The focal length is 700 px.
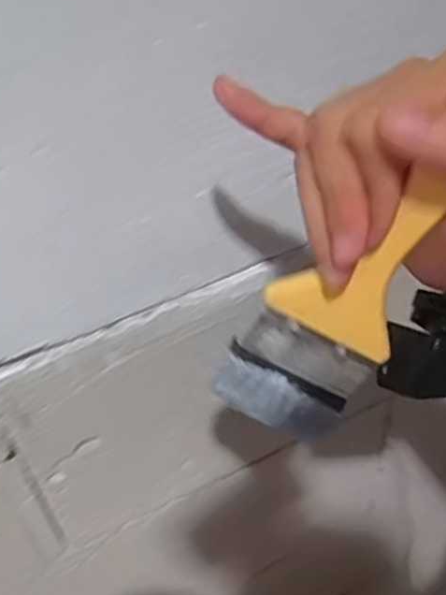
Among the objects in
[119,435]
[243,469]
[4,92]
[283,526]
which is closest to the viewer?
[4,92]

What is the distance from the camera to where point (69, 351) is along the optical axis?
0.390m

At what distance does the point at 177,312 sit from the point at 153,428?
100mm

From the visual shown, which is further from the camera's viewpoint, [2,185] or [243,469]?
[243,469]

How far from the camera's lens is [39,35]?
0.938 ft

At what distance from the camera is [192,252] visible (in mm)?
393

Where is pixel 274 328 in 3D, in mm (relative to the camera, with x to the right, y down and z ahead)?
(22, 14, 300)

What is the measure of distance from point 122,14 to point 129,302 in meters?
0.149

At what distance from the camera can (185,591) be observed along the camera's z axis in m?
0.645

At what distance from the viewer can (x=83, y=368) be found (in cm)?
40.1

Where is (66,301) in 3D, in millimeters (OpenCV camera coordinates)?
(-83, 3, 370)

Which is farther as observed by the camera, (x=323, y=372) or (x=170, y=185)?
(x=170, y=185)

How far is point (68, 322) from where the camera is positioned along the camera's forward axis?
14.91 inches

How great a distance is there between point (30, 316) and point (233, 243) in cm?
11.9

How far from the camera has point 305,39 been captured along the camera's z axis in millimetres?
345

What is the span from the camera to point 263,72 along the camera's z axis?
344 millimetres

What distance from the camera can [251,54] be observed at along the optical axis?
0.337 metres

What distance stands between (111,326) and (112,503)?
17.2 cm

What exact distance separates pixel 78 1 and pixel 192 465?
1.080ft

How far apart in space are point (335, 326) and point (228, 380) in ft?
0.190

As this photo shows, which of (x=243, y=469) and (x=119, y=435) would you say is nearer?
(x=119, y=435)

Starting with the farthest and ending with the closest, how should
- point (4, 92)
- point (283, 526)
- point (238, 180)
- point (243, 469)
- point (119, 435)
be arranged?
point (283, 526) → point (243, 469) → point (119, 435) → point (238, 180) → point (4, 92)

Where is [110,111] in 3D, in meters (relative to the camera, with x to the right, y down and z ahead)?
(-0.049, -0.079, 0.319)
